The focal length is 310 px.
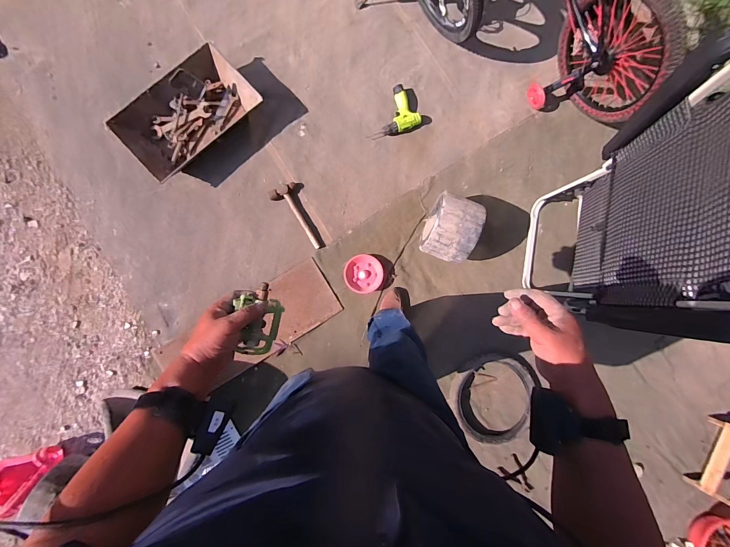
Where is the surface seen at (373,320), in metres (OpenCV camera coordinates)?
(0.036, 0.192, 1.279)

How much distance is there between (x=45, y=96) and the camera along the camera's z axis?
1281mm

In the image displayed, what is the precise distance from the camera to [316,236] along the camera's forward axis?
1.347 meters

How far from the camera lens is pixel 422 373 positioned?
2.256ft

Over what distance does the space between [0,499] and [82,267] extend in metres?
0.903

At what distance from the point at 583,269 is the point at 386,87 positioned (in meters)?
1.087

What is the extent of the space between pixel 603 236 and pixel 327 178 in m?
1.042

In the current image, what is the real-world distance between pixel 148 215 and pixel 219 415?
1.220 m

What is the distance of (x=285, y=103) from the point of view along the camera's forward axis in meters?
1.368

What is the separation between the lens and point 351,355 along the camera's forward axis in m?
1.320

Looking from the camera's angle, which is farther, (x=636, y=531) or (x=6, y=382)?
(x=6, y=382)

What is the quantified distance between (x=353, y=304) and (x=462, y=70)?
116.3 cm

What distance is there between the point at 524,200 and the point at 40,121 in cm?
208.8

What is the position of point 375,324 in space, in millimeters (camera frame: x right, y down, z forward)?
(43, 208, 1266)

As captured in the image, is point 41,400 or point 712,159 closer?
point 712,159

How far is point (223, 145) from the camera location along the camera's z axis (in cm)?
135.1

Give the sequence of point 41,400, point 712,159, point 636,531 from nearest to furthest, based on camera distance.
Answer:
point 636,531
point 712,159
point 41,400

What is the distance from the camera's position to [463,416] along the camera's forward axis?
127.9cm

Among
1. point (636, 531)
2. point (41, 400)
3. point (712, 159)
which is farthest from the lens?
point (41, 400)

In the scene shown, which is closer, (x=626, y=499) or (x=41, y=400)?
(x=626, y=499)

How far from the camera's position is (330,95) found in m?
1.379

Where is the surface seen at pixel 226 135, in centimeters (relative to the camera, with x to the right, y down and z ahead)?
(-59.8, -59.5, 134.9)

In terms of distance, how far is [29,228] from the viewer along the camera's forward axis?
4.244ft
